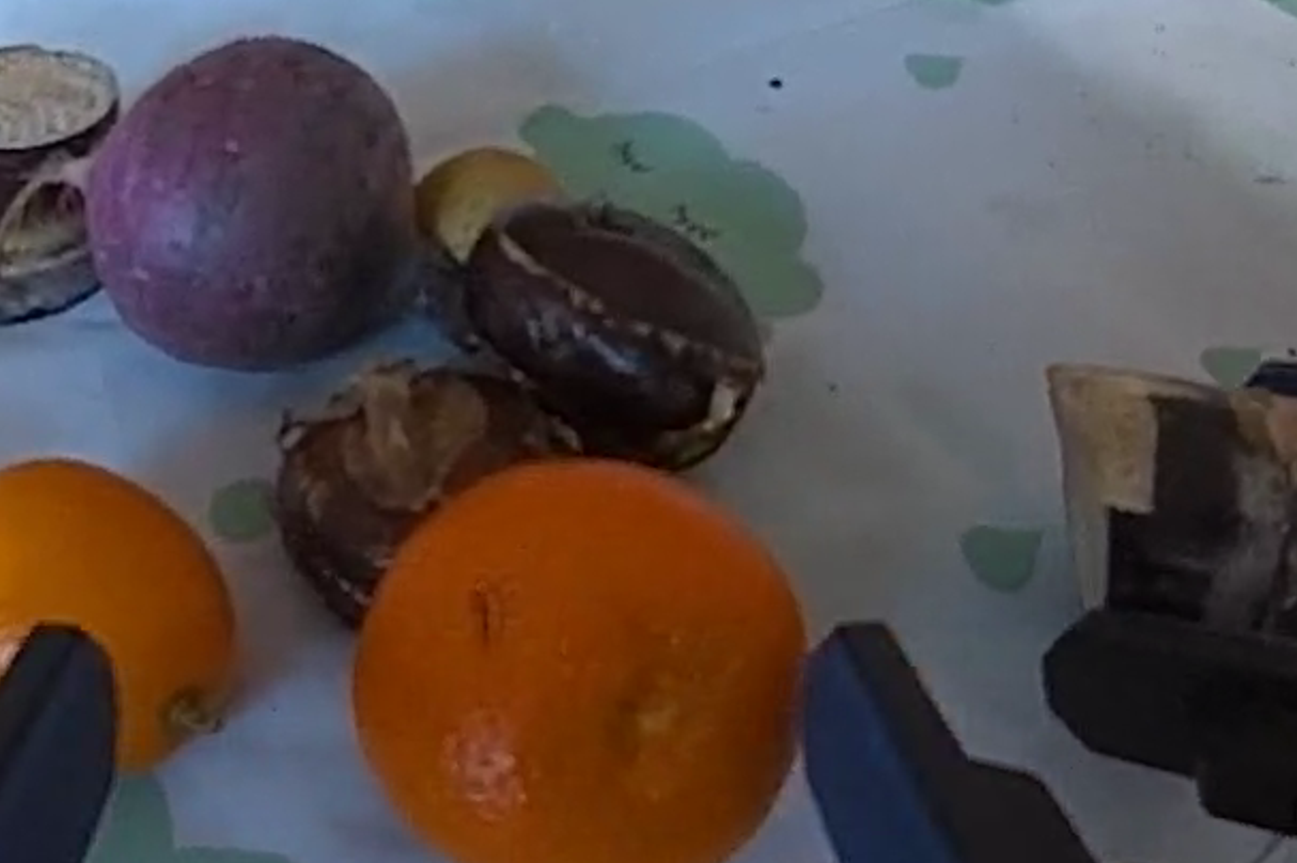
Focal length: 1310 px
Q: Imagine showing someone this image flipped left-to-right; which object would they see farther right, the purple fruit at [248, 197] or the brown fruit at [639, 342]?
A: The purple fruit
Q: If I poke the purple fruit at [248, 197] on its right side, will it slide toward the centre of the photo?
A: No
